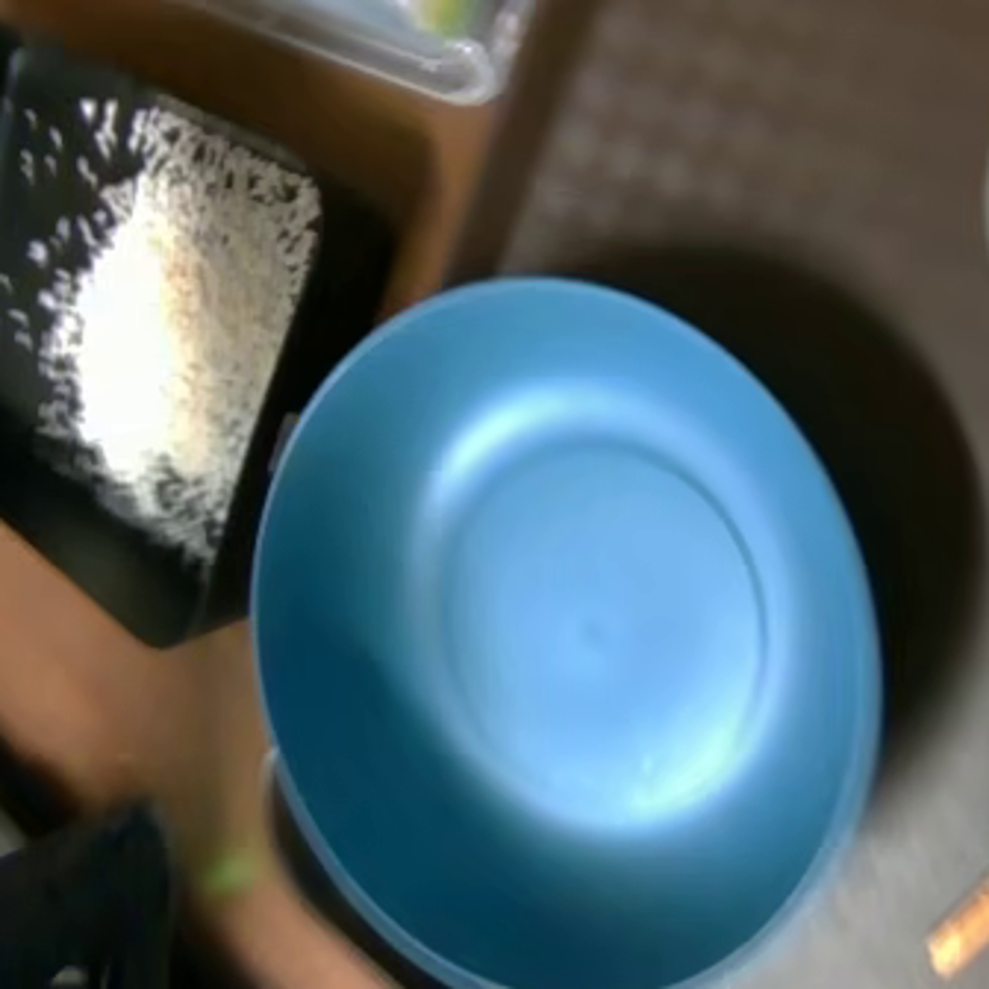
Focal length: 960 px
depth of the small light-blue bowl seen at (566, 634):
31.0 cm
side shift to align with the small light-blue bowl:
1.9 cm left
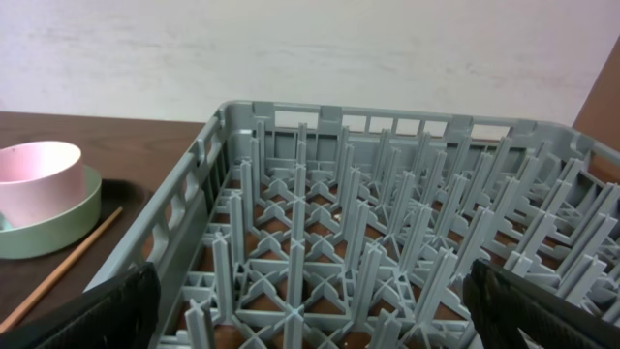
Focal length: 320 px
depth of the mint-green bowl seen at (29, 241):
27.8 cm
side shift to align with the mint-green bowl:
24.9 cm left
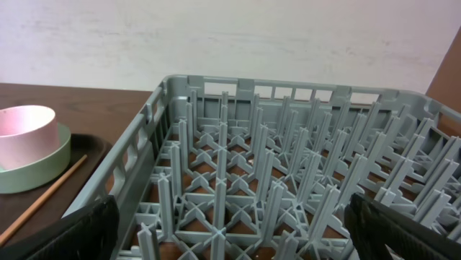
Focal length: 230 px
depth of the mint-green bowl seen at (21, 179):
27.8 cm
side shift to align with the mint-green bowl:
24.9 cm left
